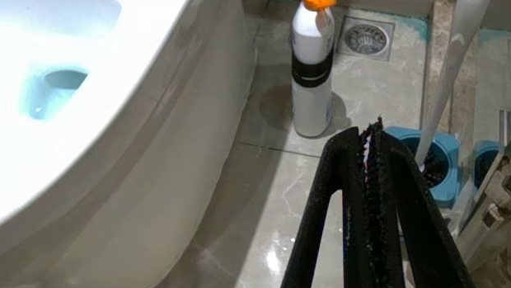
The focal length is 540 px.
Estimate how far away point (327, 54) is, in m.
0.717
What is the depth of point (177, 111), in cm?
55.3
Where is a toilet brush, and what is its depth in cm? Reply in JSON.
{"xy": [461, 40], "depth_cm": 47.6}
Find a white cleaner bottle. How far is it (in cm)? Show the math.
Position in the image: (311, 64)
Opposite edges: (291, 60), (333, 63)
Span in the image = sqrt((333 - 291)^2 + (63 - 60)^2) = 42 px
Physical span ≈ 5.9 cm
Distance = focal length * physical span / span in the image = 540 * 5.9 / 42 = 75.9 cm
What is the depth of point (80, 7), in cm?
60.3
